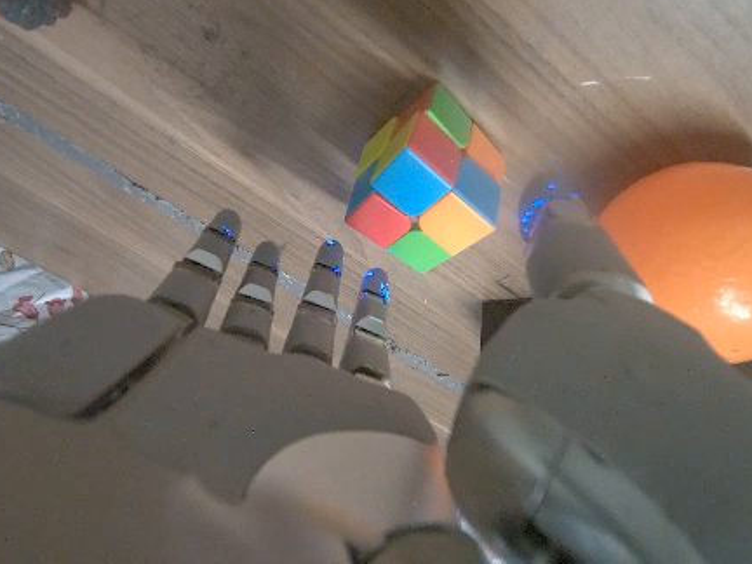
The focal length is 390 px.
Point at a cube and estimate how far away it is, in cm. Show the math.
Position in the image: (415, 249)
Endpoints: (402, 239), (436, 265)
Size in the image = √((436 - 402)² + (265 - 239)²) = 43 px
Real size ≈ 2.0 cm
Distance from the camera = focal length × real size / size in the image = 390 × 2.0 / 43 = 18.1 cm
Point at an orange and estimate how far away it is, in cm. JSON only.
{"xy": [731, 244], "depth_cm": 12.6}
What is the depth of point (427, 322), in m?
0.312
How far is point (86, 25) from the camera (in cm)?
20.1
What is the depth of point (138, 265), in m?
0.383
